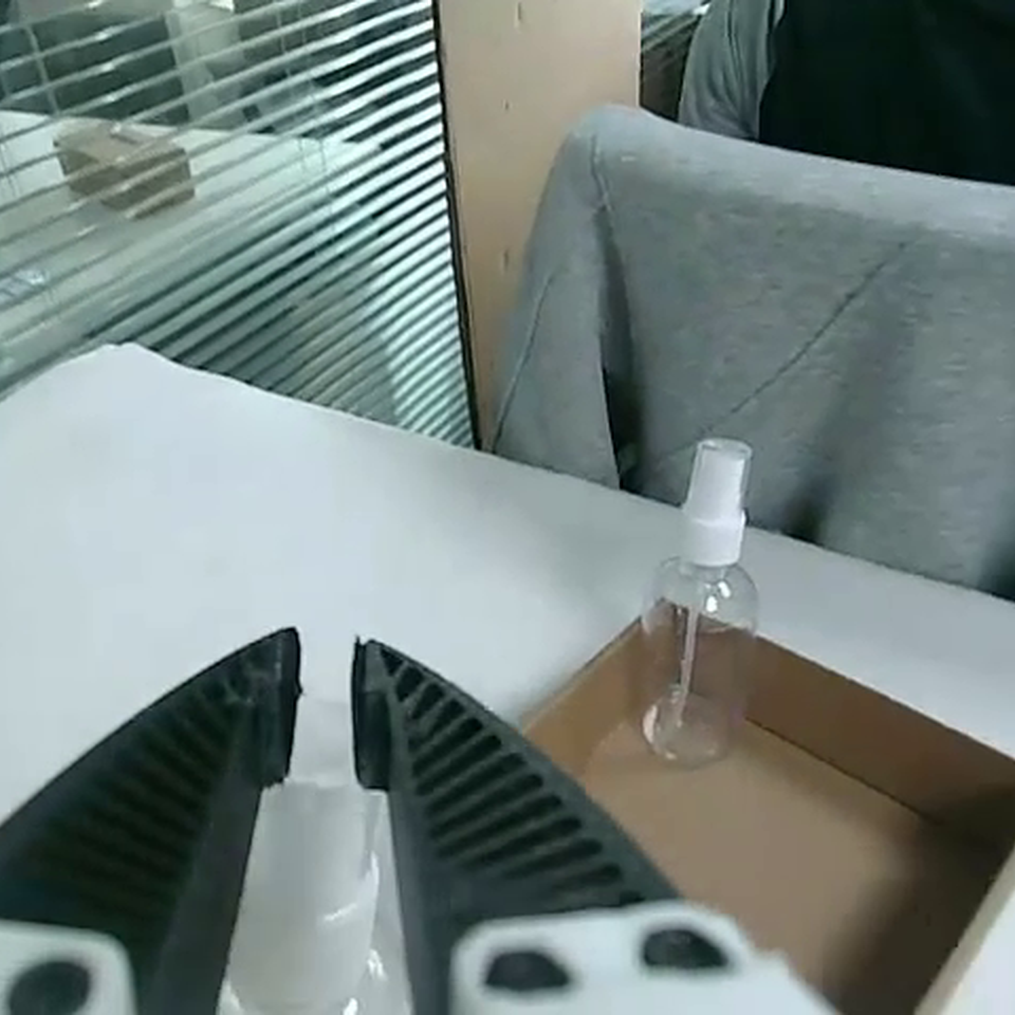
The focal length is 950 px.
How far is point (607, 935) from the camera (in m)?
0.077
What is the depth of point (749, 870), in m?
0.352
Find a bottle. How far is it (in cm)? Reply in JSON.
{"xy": [698, 622], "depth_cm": 34.3}
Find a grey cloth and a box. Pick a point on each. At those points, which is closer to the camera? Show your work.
Grey cloth: at (821, 311), depth ~ 39.7 cm
Box: at (121, 168), depth ~ 79.5 cm
Comparison: 39.7 < 79.5
Closer: grey cloth
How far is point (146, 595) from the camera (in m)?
0.524
